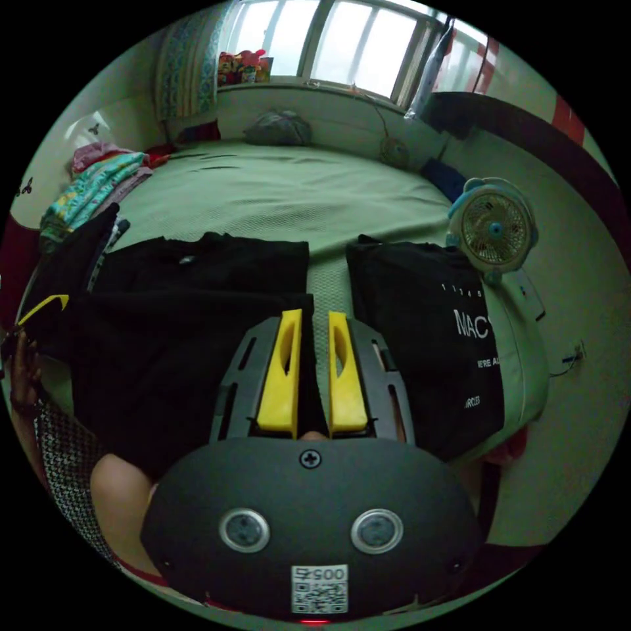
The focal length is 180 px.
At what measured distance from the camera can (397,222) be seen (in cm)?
48.3

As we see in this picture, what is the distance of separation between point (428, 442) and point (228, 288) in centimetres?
35.8

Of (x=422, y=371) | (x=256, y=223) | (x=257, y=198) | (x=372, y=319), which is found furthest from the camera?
(x=257, y=198)

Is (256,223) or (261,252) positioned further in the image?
(256,223)

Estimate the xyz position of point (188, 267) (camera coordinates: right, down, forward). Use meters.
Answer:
(-0.239, -0.097, 0.285)

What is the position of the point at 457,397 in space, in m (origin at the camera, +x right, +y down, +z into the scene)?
(0.194, 0.109, 0.197)

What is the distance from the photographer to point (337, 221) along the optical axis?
431 mm

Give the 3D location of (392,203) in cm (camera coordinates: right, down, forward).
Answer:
(28.4, -43.5, 57.7)

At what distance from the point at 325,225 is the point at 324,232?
0.027 metres

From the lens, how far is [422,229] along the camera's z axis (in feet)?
1.528

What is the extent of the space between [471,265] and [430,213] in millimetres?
476

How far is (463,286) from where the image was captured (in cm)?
29.4

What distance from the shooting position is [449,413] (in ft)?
0.609

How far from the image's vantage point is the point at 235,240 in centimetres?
33.3

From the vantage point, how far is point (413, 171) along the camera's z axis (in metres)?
1.048

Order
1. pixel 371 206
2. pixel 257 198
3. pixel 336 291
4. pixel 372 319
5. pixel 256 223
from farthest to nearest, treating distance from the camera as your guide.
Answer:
pixel 371 206 > pixel 257 198 > pixel 256 223 > pixel 336 291 > pixel 372 319

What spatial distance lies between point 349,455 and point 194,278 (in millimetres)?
342

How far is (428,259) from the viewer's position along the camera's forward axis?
0.303m

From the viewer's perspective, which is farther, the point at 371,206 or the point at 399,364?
the point at 371,206

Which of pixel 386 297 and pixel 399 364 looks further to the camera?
pixel 386 297

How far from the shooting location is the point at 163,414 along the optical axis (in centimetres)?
17.1

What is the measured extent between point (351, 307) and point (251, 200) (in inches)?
15.96

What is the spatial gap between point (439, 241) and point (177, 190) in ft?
2.976
